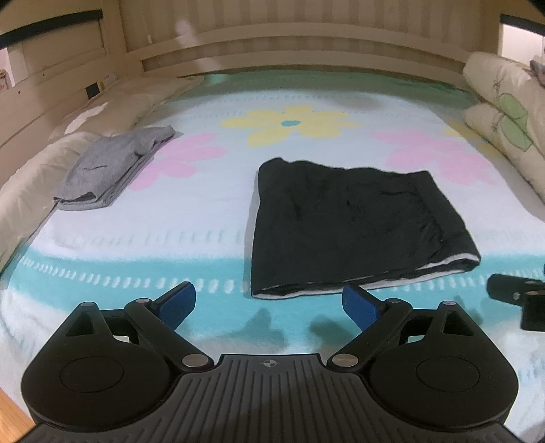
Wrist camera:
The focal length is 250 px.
Measured from the camera, the farther of the spot at (x=258, y=52) and the spot at (x=144, y=315) is the spot at (x=258, y=52).
Depth-wise, of the spot at (x=449, y=410) and the spot at (x=159, y=286), the nearer is the spot at (x=449, y=410).
The range from the camera to the spot at (x=62, y=305) is 0.265 metres.
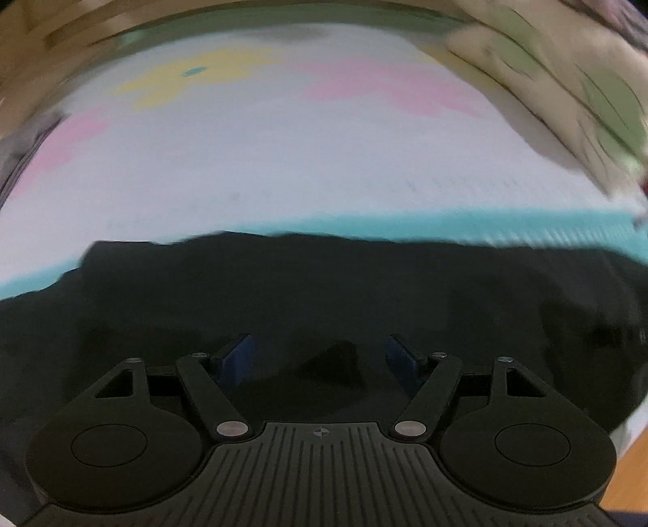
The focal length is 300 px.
Measured from the camera, the farther of the spot at (x=186, y=164) and the spot at (x=348, y=230) is the spot at (x=186, y=164).
Depth-wise, of the spot at (x=149, y=154) and the spot at (x=123, y=197), the nearer is the spot at (x=123, y=197).
The range from the camera to the spot at (x=500, y=456) is 0.048 metres.
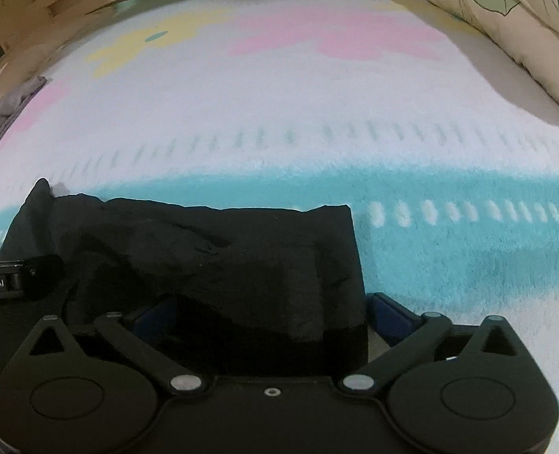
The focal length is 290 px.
Measured from the camera, the farther of the spot at (x=330, y=89) and the spot at (x=273, y=188) is the spot at (x=330, y=89).
Depth-wise, of the spot at (x=137, y=164) and the spot at (x=258, y=69), the nearer is the spot at (x=137, y=164).
The range from the camera to the spot at (x=265, y=77) is 0.291 metres.
